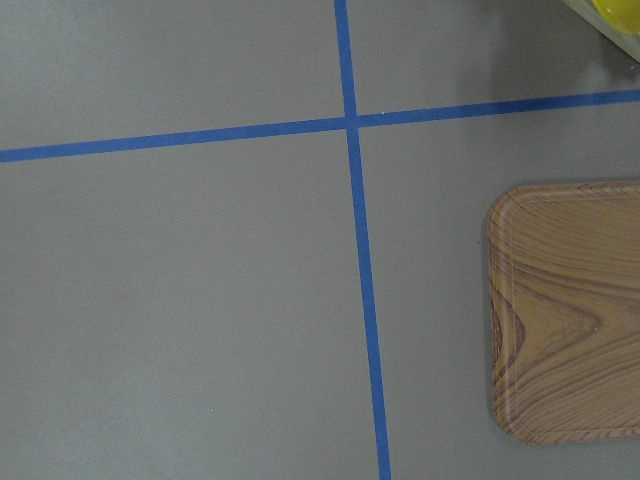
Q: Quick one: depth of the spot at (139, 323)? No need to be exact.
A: The image puts the spot at (139, 323) at a depth of 39 cm.
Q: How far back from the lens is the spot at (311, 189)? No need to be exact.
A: By my estimate, the spot at (311, 189) is 39 cm from the camera.
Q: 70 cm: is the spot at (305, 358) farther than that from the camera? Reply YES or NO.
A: NO
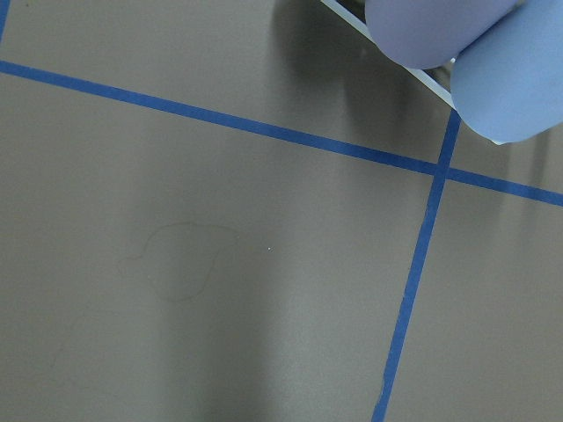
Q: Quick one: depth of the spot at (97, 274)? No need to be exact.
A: The image puts the spot at (97, 274) at a depth of 35 cm.
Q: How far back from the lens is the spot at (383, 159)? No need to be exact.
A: By my estimate, the spot at (383, 159) is 34 cm from the camera.
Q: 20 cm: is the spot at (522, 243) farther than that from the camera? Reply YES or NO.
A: YES
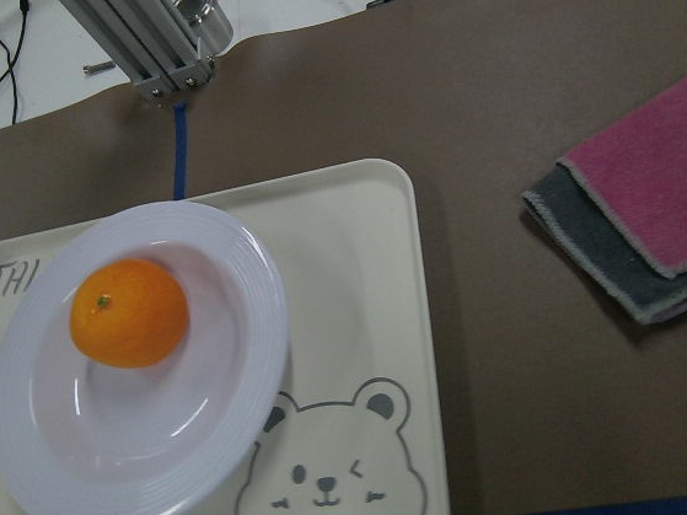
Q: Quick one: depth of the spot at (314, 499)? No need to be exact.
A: The image puts the spot at (314, 499) at a depth of 33 cm.
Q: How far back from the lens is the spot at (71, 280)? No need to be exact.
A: By my estimate, the spot at (71, 280) is 39 cm from the camera.
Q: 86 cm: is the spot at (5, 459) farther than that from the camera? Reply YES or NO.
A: NO
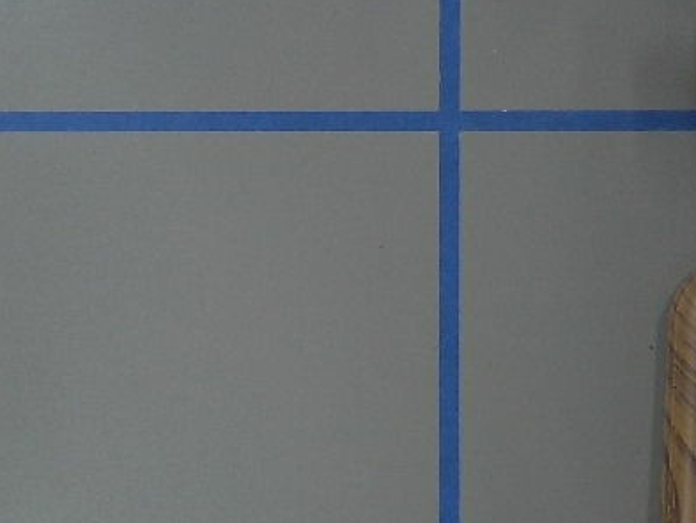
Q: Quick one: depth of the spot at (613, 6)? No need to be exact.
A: The image puts the spot at (613, 6) at a depth of 41 cm.
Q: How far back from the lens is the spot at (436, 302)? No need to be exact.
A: By my estimate, the spot at (436, 302) is 40 cm from the camera.
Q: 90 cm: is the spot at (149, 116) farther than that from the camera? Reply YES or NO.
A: NO
